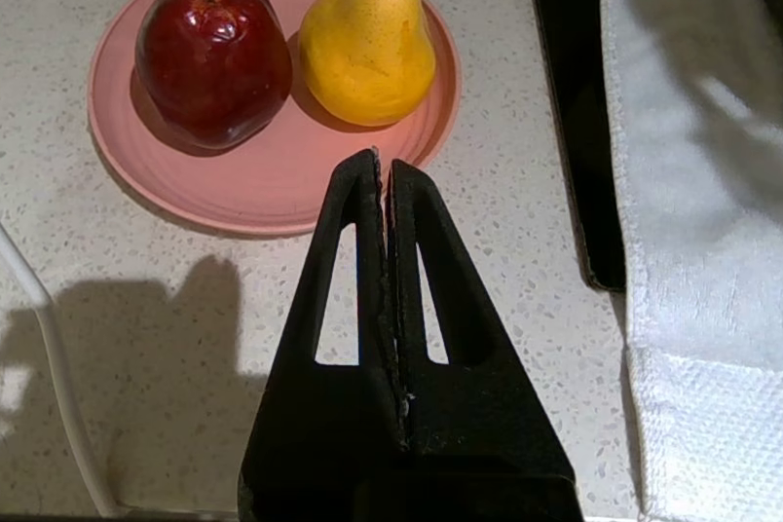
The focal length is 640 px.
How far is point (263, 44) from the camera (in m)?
0.28
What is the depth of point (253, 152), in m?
0.32
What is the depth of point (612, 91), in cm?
35.2
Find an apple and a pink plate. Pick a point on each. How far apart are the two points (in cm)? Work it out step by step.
Apple: at (209, 53), depth ≈ 26.7 cm
Pink plate: at (265, 186), depth ≈ 31.6 cm
Gap in the image plane ≈ 5.8 cm
Depth gap = 31.6 - 26.7 = 4.9 cm
Distance = sqrt(gap in the image plane^2 + depth gap^2) = sqrt(5.8^2 + 4.9^2) = 7.6 cm
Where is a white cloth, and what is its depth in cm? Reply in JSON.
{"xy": [761, 281], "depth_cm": 29.4}
